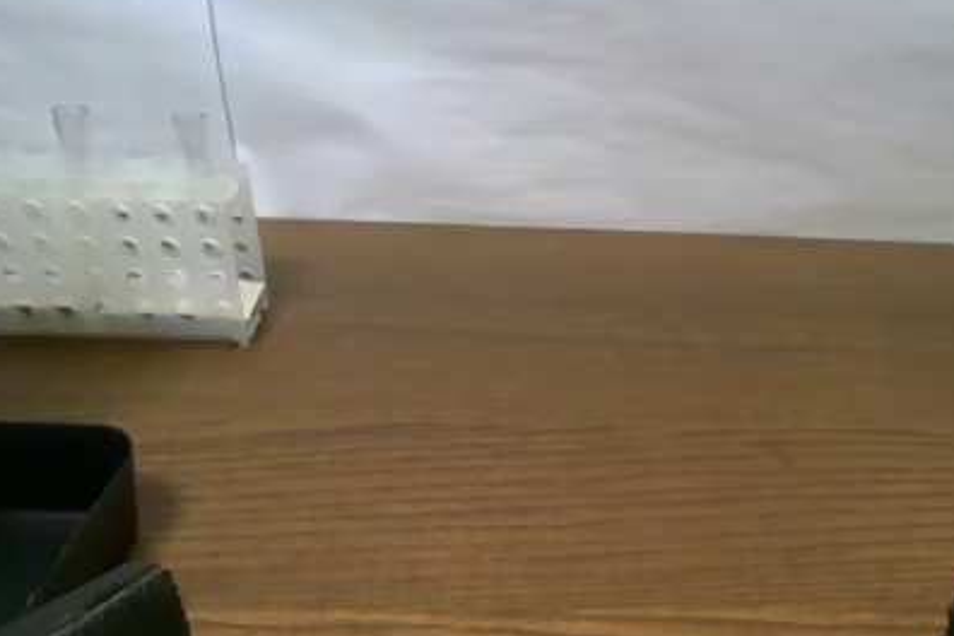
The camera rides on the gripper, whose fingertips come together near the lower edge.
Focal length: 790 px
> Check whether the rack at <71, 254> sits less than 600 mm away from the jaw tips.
Yes.
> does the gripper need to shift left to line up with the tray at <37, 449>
Yes.
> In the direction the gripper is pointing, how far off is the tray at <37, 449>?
Roughly 7.5 in ahead of the tips.
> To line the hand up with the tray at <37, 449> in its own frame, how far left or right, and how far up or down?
It's 8.6 in left and 4.2 in down.
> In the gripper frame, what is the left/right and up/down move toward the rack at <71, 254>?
Move the gripper 10.8 in left and 2.9 in down.
